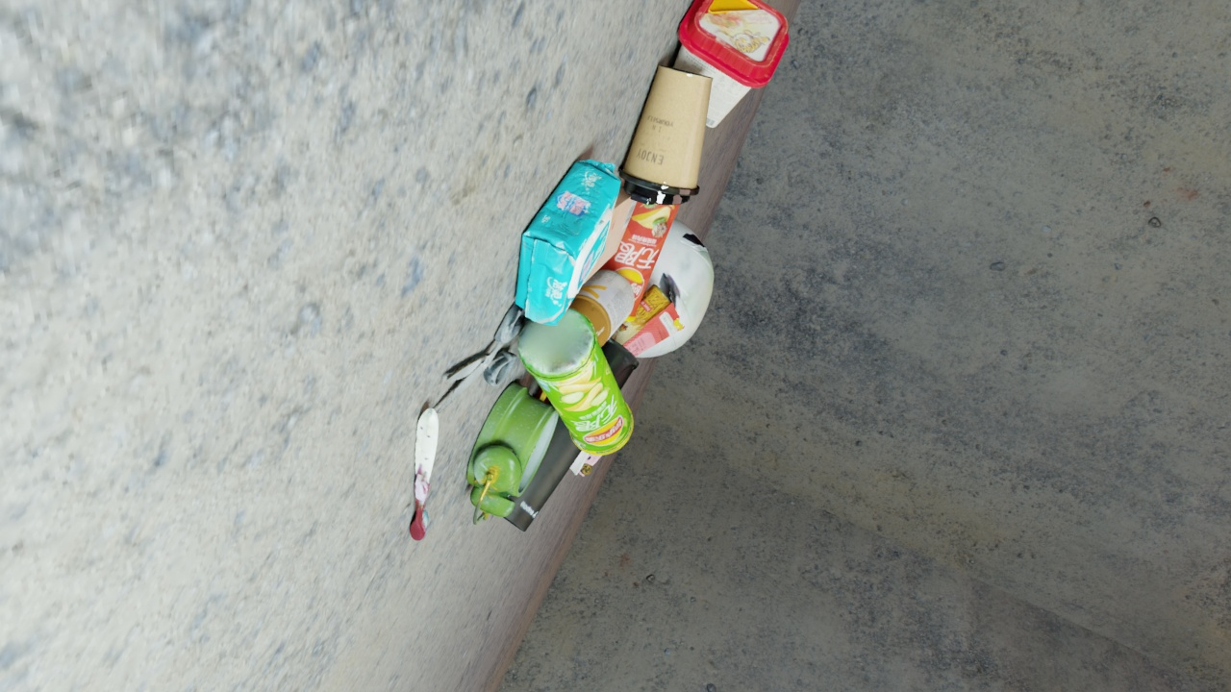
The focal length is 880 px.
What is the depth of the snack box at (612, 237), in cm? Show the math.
Edge pixels: (623, 188), (584, 284)
Real span across the line of sight: about 11.5 cm
Span in pixels = sqrt((623 - 584)^2 + (284 - 188)^2) = 104 px
Depth = focal length * real span / span in pixels = 880 * 11.5 / 104 = 97.3 cm
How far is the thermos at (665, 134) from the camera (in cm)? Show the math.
Edge pixels: (673, 68), (656, 203)
Real span across the line of sight: about 15.0 cm
Span in pixels = sqrt((673 - 656)^2 + (203 - 68)^2) = 136 px
Depth = focal length * real span / span in pixels = 880 * 15.0 / 136 = 97.1 cm
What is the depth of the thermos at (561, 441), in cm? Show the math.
Edge pixels: (625, 348), (510, 522)
Real span across the line of sight: about 24.6 cm
Span in pixels = sqrt((625 - 510)^2 + (522 - 348)^2) = 209 px
Depth = focal length * real span / span in pixels = 880 * 24.6 / 209 = 103.6 cm
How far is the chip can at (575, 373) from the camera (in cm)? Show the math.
Edge pixels: (548, 324), (607, 455)
Real span across the line of sight: about 14.1 cm
Span in pixels = sqrt((607 - 548)^2 + (455 - 324)^2) = 144 px
Depth = focal length * real span / span in pixels = 880 * 14.1 / 144 = 86.2 cm
